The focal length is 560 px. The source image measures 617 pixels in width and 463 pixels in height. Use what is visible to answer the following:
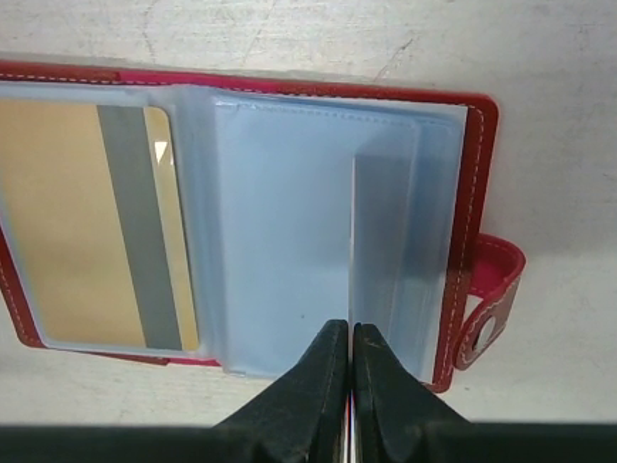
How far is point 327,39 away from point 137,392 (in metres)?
0.15

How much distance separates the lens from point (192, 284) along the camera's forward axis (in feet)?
0.59

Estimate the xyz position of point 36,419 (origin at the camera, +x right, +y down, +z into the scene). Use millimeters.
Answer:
(-115, 80, 243)

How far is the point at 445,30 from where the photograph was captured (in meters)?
0.14

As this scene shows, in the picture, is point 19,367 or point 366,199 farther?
point 19,367

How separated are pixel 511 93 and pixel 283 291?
8.8cm

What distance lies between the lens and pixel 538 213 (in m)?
0.16

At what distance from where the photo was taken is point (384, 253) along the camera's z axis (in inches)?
6.53

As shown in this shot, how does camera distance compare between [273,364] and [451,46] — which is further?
[273,364]

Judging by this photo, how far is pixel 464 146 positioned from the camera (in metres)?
0.15

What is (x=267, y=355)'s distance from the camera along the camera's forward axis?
18.8 centimetres

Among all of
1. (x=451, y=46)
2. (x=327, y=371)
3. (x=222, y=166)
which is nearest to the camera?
(x=327, y=371)

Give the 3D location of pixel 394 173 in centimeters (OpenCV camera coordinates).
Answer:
(2.4, -1.6, 15.3)

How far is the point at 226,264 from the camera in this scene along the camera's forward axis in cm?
17.5

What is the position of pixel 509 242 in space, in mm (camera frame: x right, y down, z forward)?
(60, 3, 163)

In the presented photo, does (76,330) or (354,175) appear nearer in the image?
(354,175)

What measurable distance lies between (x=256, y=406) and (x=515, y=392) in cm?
13.5

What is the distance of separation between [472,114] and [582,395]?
0.11 m

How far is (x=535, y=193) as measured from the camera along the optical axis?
154mm

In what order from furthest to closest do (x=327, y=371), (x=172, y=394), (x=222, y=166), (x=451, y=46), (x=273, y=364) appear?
1. (x=172, y=394)
2. (x=273, y=364)
3. (x=222, y=166)
4. (x=451, y=46)
5. (x=327, y=371)

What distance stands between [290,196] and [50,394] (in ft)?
0.48

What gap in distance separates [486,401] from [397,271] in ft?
0.22

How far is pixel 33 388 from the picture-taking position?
0.766 ft
